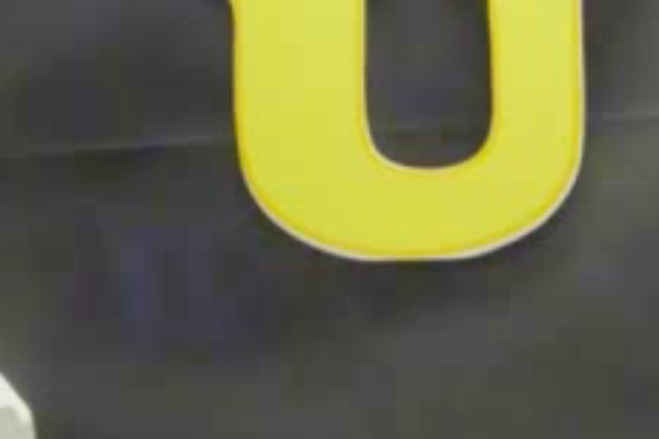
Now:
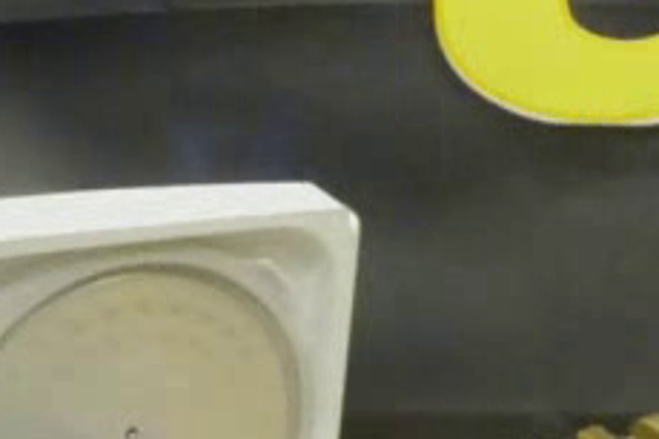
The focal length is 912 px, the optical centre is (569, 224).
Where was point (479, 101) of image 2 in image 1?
[292, 241]
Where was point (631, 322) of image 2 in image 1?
out of view
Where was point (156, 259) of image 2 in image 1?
out of view
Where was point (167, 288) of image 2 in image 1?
out of view
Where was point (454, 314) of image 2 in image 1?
out of view
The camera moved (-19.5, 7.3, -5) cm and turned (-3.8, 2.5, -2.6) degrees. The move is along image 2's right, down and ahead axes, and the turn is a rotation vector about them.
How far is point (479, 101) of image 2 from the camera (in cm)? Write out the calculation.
Same point in image 1: (292, 241)
Lens distortion: too large to triangulate
Estimated depth ~ 80.8 cm
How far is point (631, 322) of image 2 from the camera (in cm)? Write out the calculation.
Same point in image 1: out of view, so can't triangulate
Estimated depth ~ 83.9 cm
